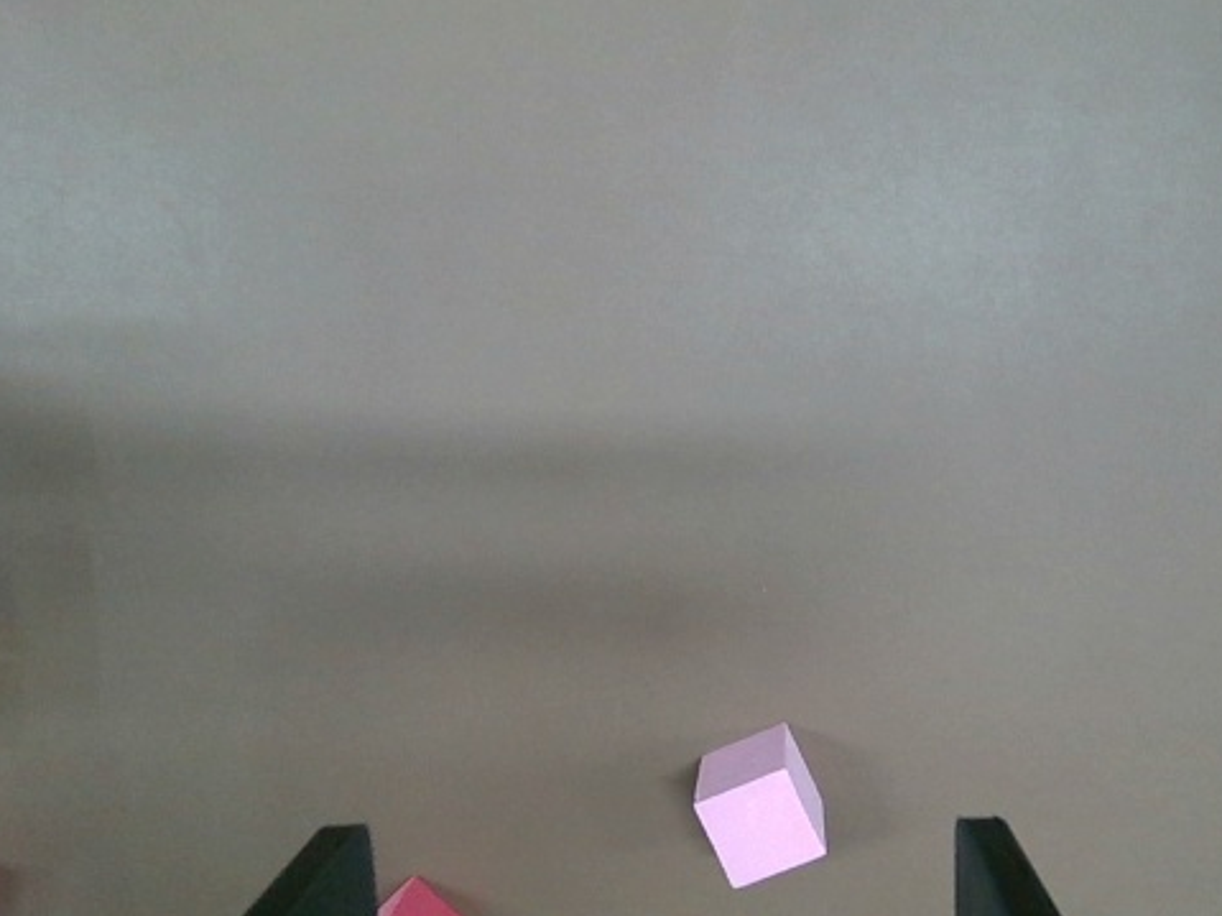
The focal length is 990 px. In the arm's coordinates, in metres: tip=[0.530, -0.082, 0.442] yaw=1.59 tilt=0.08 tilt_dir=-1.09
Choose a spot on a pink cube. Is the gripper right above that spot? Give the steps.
Pink cube: at (758, 802)
Where the gripper would land: (757, 462)
Gap right in the picture: about 0.001 m
Gap up in the picture: about -0.191 m
Picture right, in the arm's axes = (cos(yaw), sin(yaw)) = (cos(1.59), sin(1.59)) = (-0.019, 1.000)
Picture up, in the arm's axes = (-sin(yaw), cos(yaw)) = (-1.000, -0.019)
Move = gap right * picture right + gap up * picture up = 0.001 * (-0.019, 1.000) + (-0.191) * (-1.000, -0.019) = (0.191, 0.005) m
Target = tip + move = (0.530, -0.082) + (0.191, 0.005) = (0.721, -0.077) m
Distance to move = sqrt(0.191^2 + 0.005^2) = 0.191 m
Lined up (within 0.02 m)? 0.191 >= 0.02, so no
